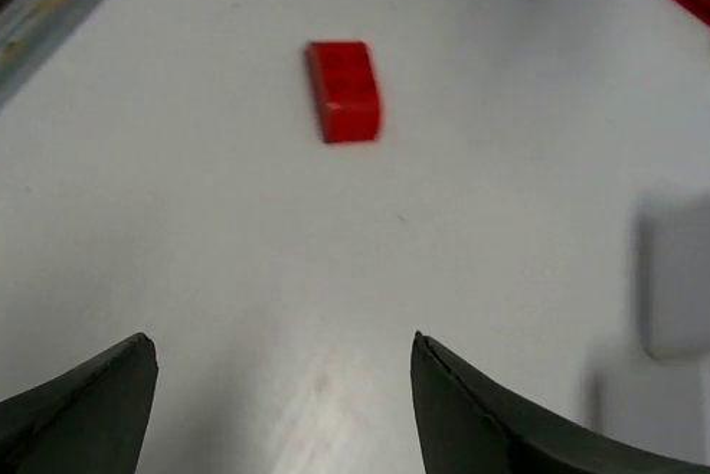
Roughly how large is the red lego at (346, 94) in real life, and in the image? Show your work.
Actual span ≈ 5.6 cm
Edges: (336, 42), (356, 141)
Span in the image = sqrt((356 - 336)^2 + (141 - 42)^2) = 101 px
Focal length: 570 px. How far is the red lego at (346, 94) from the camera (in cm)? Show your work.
Distance from the camera = focal length * actual span / span in the image = 570 * 5.6 / 101 = 31.6 cm
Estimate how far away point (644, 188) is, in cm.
36.4
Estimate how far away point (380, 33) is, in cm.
34.8
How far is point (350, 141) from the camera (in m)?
0.32
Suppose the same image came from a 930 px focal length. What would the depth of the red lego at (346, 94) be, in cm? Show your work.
Distance from the camera = focal length * actual span / span in the image = 930 * 5.6 / 101 = 51.6 cm
